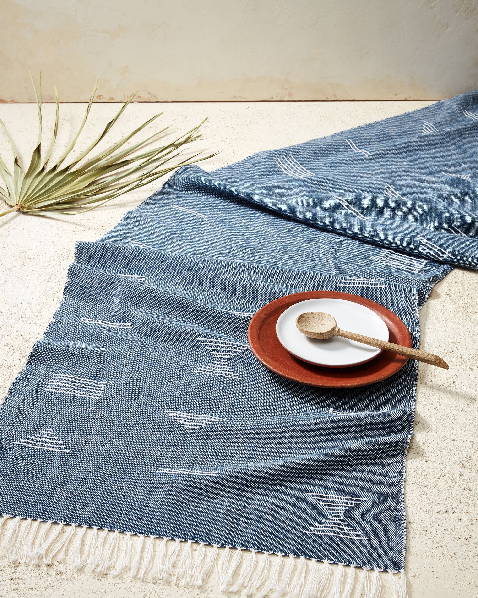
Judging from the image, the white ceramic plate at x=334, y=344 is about 5.3 in long.
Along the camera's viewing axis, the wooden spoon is 34.5 in out.
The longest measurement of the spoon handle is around 5.2 in.
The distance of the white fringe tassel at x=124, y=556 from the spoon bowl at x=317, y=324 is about 13.2 in.
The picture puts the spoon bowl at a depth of 35.0 in.
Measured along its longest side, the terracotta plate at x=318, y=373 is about 7.4 in.
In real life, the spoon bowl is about 1.9 in long.
